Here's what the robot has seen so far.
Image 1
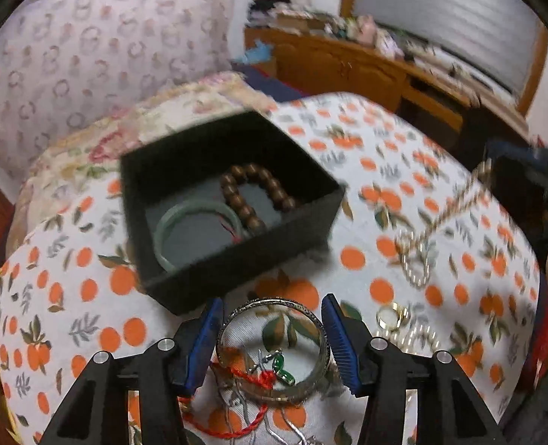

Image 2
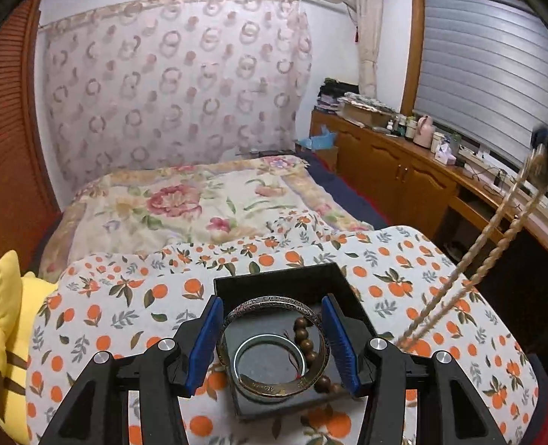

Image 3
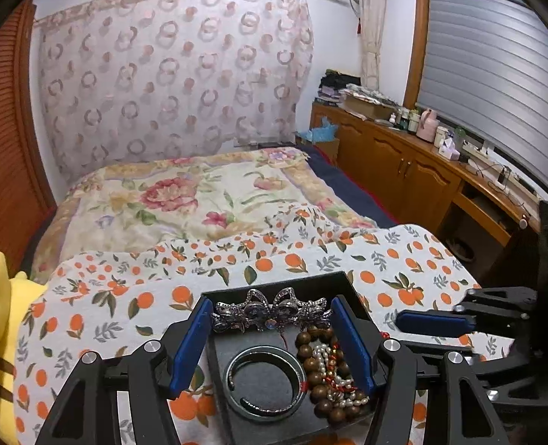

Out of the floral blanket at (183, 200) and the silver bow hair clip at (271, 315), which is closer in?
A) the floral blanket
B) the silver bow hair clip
B
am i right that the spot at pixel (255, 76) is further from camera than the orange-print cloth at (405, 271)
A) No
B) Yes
B
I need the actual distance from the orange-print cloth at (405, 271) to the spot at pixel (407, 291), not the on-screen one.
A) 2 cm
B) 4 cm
B
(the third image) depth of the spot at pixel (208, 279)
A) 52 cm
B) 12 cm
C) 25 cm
C
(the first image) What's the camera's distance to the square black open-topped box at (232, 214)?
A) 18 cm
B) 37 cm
A
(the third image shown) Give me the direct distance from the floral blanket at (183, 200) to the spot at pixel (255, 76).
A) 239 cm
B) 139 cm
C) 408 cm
B
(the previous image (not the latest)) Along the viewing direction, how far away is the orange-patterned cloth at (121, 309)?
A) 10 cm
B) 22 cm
B
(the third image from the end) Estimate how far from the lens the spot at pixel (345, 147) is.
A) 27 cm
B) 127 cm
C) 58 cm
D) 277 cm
A
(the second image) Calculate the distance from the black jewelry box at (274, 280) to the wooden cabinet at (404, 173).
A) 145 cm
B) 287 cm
A
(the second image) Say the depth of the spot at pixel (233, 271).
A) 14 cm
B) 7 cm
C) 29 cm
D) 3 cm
C
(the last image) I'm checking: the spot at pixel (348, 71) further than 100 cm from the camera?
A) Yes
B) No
A
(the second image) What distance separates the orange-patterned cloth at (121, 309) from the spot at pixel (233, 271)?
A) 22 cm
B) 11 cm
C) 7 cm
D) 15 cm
D
